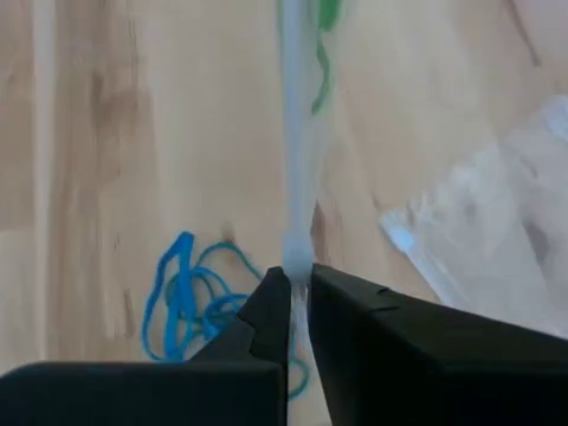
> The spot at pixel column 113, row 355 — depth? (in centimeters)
Close to 22.3 centimeters.
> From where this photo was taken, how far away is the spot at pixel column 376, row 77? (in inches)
Estimated at 10.7 inches.
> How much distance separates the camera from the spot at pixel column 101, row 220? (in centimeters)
Close to 24.5 centimeters.
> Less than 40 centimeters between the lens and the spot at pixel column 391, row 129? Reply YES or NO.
YES
